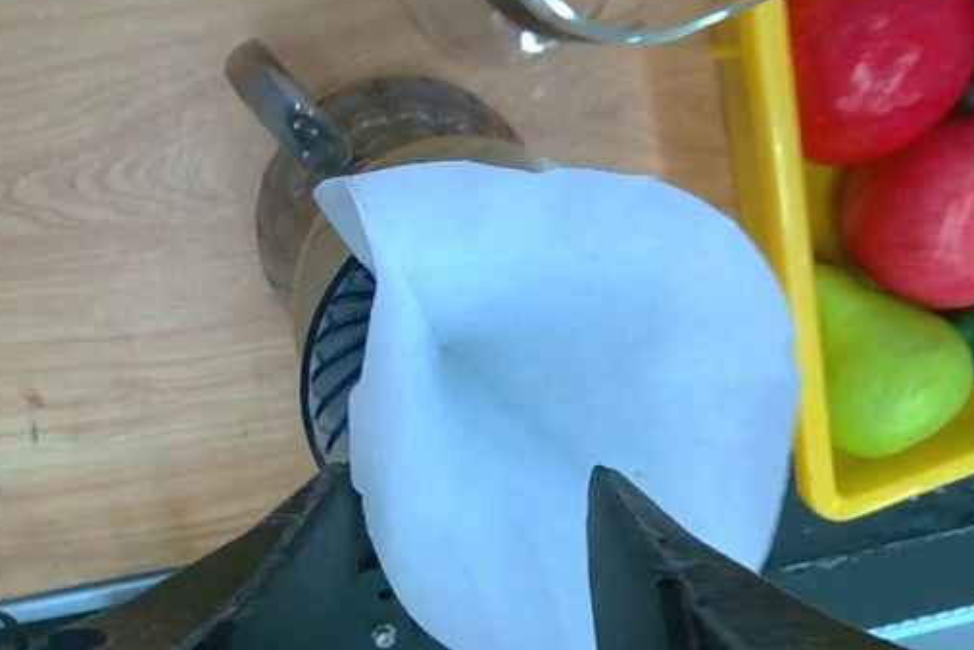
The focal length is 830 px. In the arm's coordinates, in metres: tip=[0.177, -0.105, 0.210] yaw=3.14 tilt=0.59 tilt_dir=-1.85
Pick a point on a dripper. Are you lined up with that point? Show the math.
Dripper: pixel (325, 345)
Where the gripper would land: (445, 418)
Error right in the picture ~ -0.024 m
Error up in the picture ~ 0.014 m
Picture right, in the arm's axes = (cos(yaw), sin(yaw)) = (cos(3.14), sin(3.14)) = (-1.000, 0.002)
Picture up, in the arm's axes = (-sin(yaw), cos(yaw)) = (-0.002, -1.000)
Move = error right * picture right + error up * picture up = -0.024 * (-1.000, 0.002) + 0.014 * (-0.002, -1.000) = (0.024, -0.014) m
Goal = tip + move = (0.177, -0.105) + (0.024, -0.014) = (0.201, -0.119) m
Length of the move = sqrt(0.024**2 + (-0.014)**2) = 0.028 m
Lined up (within 0.02 m)? 0.028 >= 0.02, so no
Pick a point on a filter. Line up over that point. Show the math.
Filter: pixel (571, 374)
Where the gripper would land: (445, 418)
Error right in the picture ~ 0.031 m
Error up in the picture ~ 0.005 m
Picture right, in the arm's axes = (cos(yaw), sin(yaw)) = (cos(3.14), sin(3.14)) = (-1.000, 0.002)
Picture up, in the arm's axes = (-sin(yaw), cos(yaw)) = (-0.002, -1.000)
Move = error right * picture right + error up * picture up = 0.031 * (-1.000, 0.002) + 0.005 * (-0.002, -1.000) = (-0.031, -0.005) m
Goal = tip + move = (0.177, -0.105) + (-0.031, -0.005) = (0.146, -0.110) m
Length of the move = sqrt((-0.031)**2 + (-0.005)**2) = 0.031 m
Already lined up (within 0.02 m)? 0.031 >= 0.02, so no
